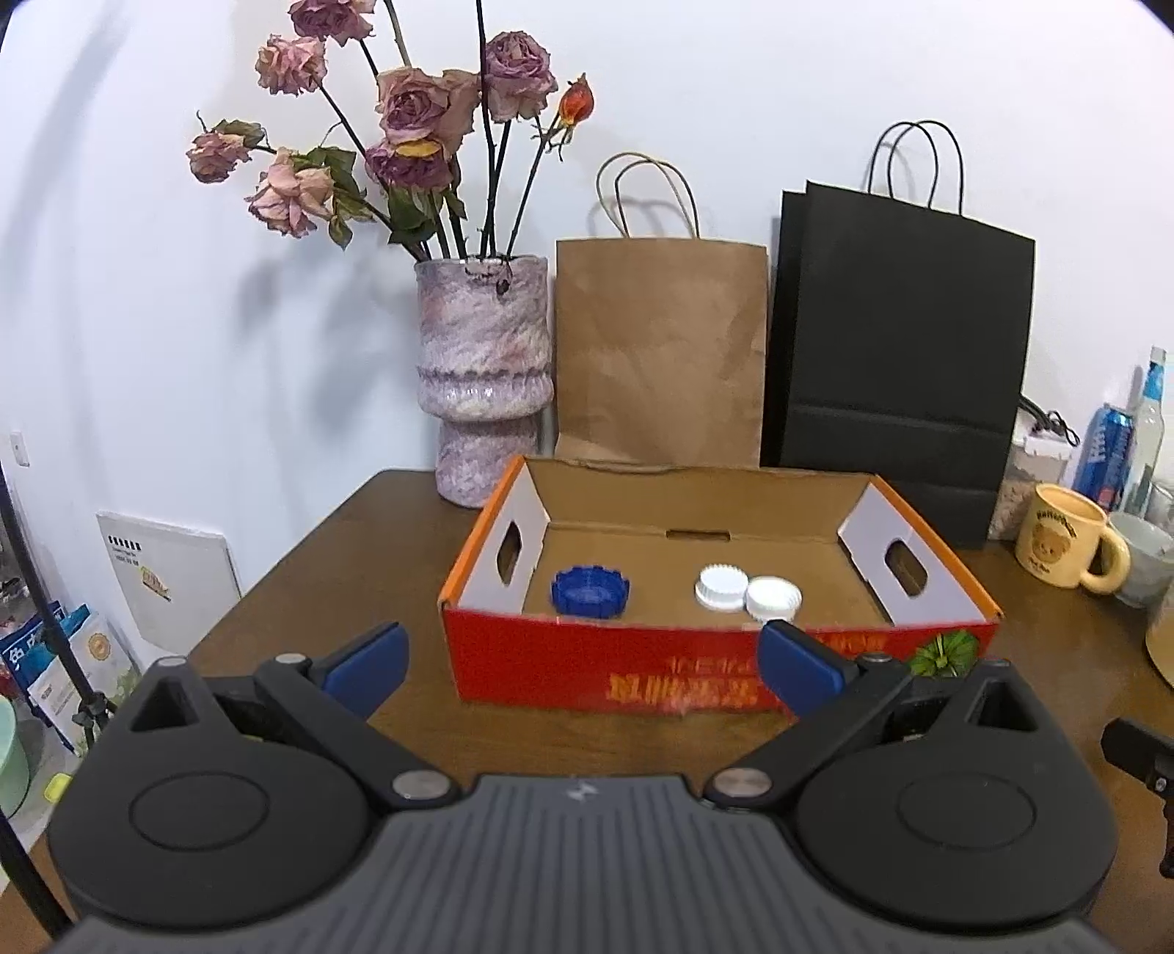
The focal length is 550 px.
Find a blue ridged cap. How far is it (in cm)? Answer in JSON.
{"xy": [580, 591], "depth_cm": 37.3}
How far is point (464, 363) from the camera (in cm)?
46.1
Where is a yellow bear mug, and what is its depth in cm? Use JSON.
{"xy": [1049, 534], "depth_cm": 39.5}
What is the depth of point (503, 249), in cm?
53.9
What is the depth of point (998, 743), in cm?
5.6
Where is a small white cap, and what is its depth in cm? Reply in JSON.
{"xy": [719, 588], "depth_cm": 38.9}
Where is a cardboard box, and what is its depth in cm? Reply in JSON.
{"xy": [841, 534], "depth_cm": 47.6}
